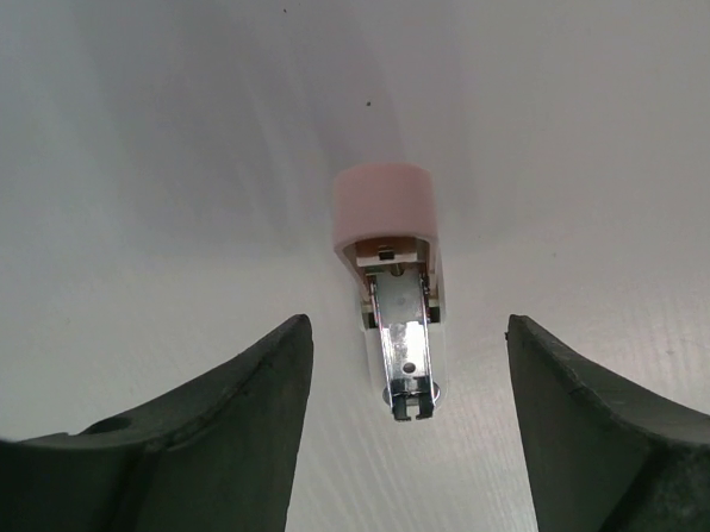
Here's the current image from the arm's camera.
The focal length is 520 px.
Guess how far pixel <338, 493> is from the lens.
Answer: ~205 millimetres
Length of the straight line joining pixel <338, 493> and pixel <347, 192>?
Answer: ~145 millimetres
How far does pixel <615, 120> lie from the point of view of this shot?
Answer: ~154 millimetres
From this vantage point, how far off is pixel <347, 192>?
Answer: ~106 millimetres
